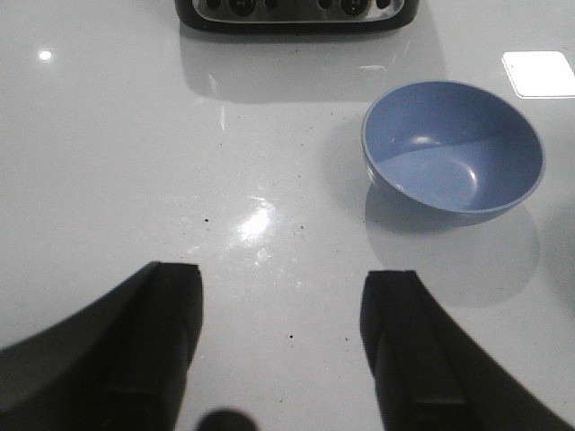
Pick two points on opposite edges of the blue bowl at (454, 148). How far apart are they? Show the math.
Physical size ≈ 13.3 cm
Edges: (366, 112), (538, 180)
Size in the image = √((538 - 366)² + (180 - 112)²) = 185 px
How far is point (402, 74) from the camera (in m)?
0.466
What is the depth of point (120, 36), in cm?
50.6
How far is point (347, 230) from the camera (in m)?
0.356
